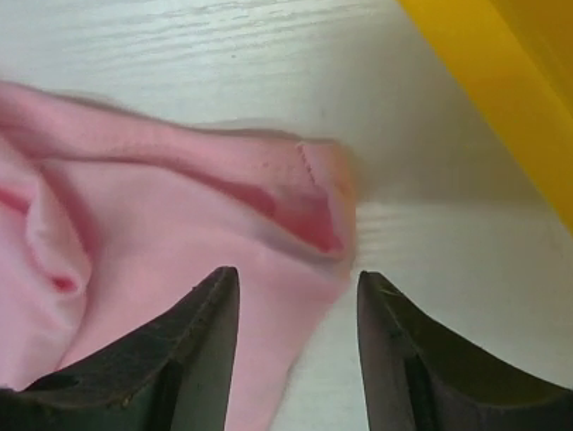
What's nearer the camera in this picture, the surface at (360, 397) or the surface at (448, 411)? Answer: The surface at (448, 411).
what is distance of the surface at (370, 154) to the camera Answer: Approximately 16.9 centimeters.
distance from camera to the surface at (171, 86)? Answer: Approximately 17.3 centimeters.
What distance is the surface at (57, 24) from the camera at? Answer: Approximately 17.1 centimeters.
